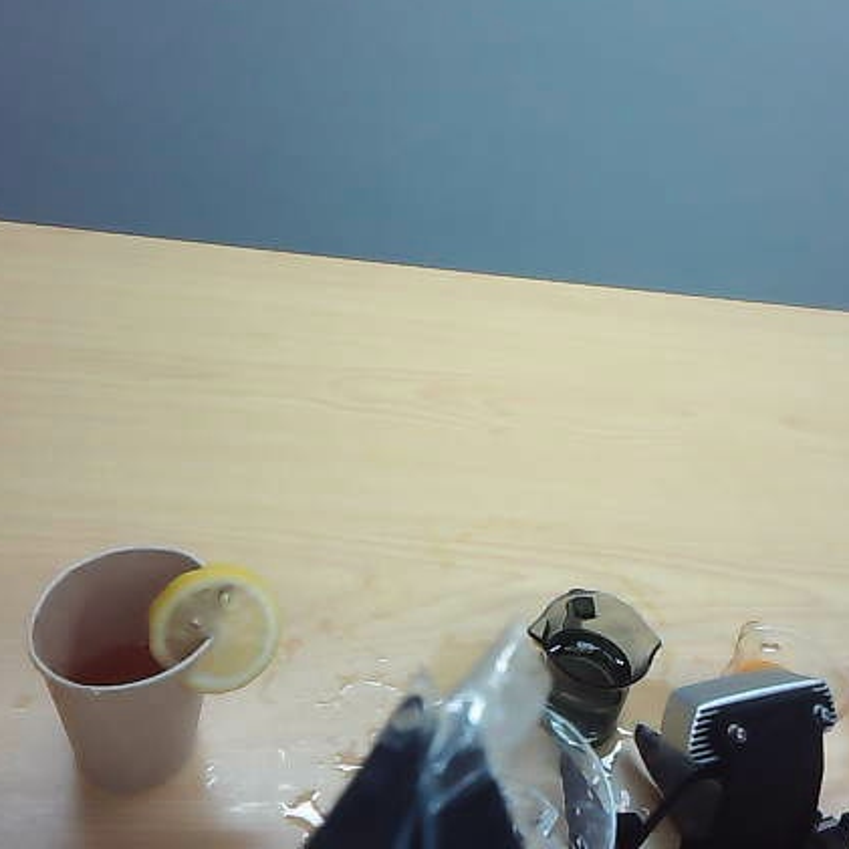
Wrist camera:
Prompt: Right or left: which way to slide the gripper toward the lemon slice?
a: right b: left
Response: b

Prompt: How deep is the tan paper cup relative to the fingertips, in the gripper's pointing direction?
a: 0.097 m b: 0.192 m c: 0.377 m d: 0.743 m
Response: b

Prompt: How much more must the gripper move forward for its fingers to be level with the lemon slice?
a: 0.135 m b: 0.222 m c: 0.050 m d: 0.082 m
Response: b

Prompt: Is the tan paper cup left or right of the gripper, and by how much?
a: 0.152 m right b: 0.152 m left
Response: b

